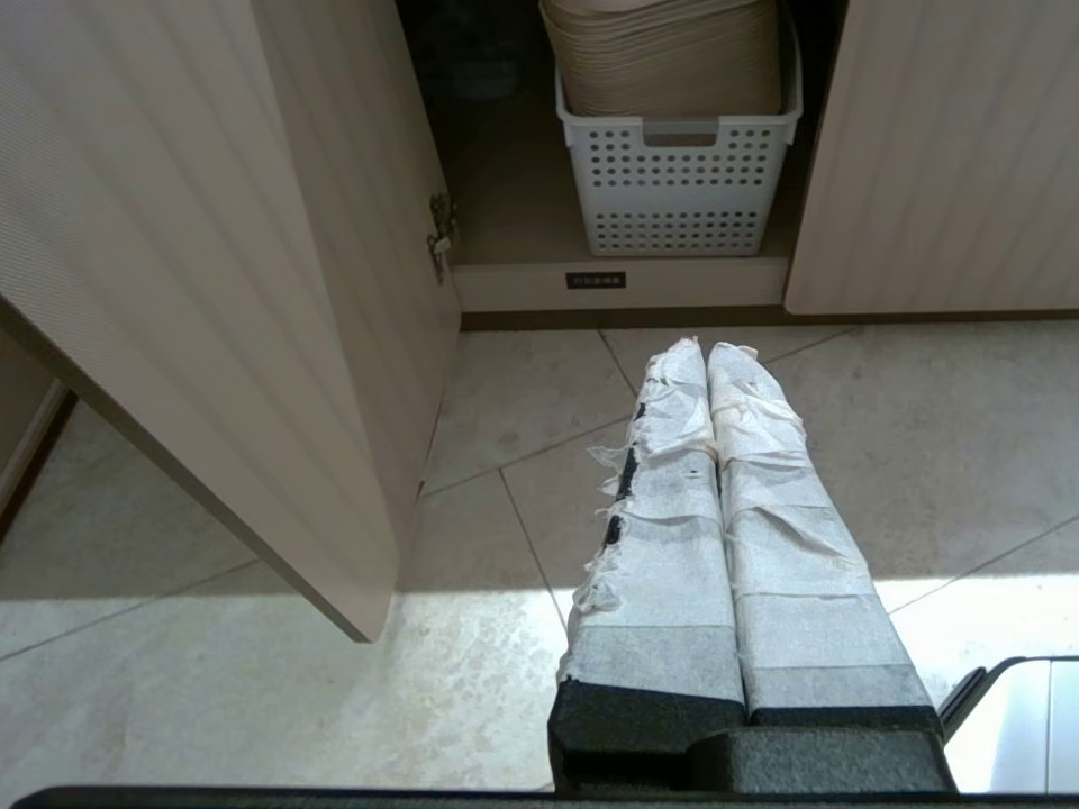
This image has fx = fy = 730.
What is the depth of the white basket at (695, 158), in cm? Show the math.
Physical size ≈ 23.9 cm
Edges: (575, 177), (789, 144)
Apparent size = √((789 - 575)² + (177 - 144)²) = 217 px
Depth = focal length · physical size / apparent size = 730 · 23.9 / 217 = 80.4 cm
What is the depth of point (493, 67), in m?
1.135
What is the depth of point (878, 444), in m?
0.857
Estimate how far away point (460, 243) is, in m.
0.925
